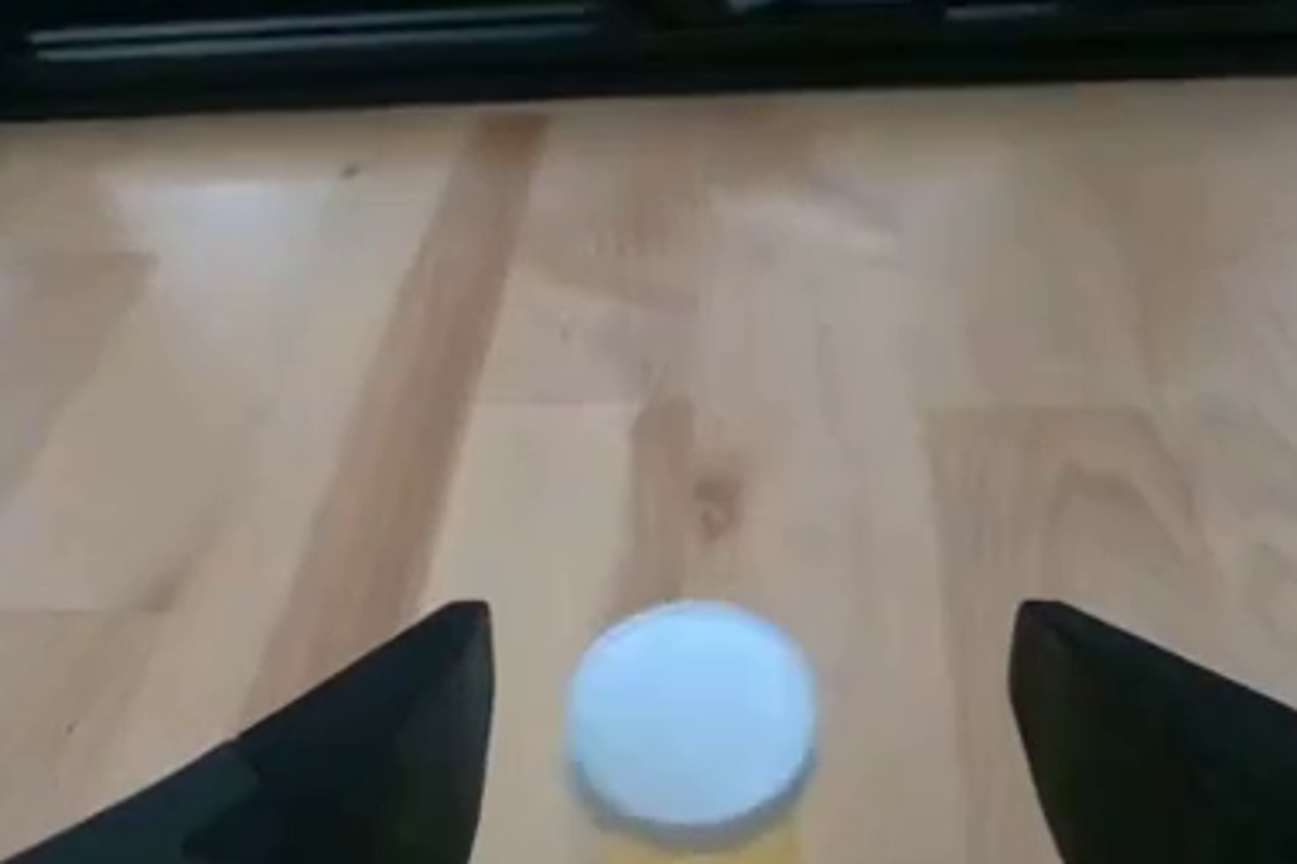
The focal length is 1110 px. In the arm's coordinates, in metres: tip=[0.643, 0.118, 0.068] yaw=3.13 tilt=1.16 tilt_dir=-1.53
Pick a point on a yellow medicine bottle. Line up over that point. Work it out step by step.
Yellow medicine bottle: pixel (694, 708)
Going straight down, the gripper lands at: (752, 672)
Offset right in the image ≈ -0.006 m
Offset up in the image ≈ -0.003 m
Image right, in the arm's axes = (cos(yaw), sin(yaw)) = (cos(3.13), sin(3.13)) = (-1.000, 0.012)
Image up, in the arm's axes = (-sin(yaw), cos(yaw)) = (-0.012, -1.000)
Move = offset right * image right + offset up * image up = -0.006 * (-1.000, 0.012) + (-0.003) * (-0.012, -1.000) = (0.006, 0.003) m
Goal = tip + move = (0.643, 0.118) + (0.006, 0.003) = (0.649, 0.121) m
Distance to move = sqrt(0.006^2 + 0.003^2) = 0.007 m
Lined up before moving (within 0.02 m)? 0.007 < 0.02, so yes
